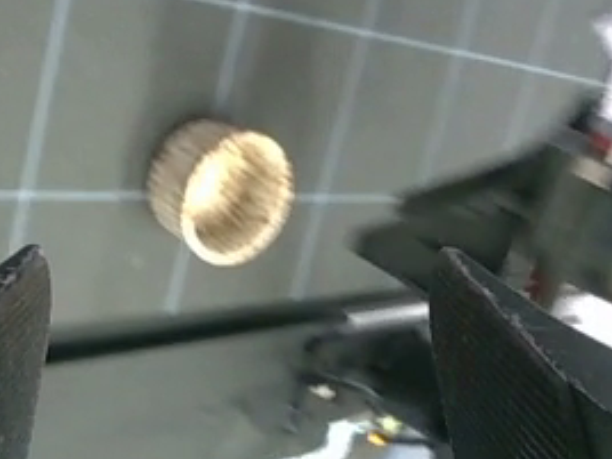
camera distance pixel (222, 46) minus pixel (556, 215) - 4in
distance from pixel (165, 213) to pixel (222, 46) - 4in
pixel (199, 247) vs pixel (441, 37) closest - pixel (199, 247)
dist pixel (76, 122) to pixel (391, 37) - 9in
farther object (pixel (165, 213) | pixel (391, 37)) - pixel (391, 37)
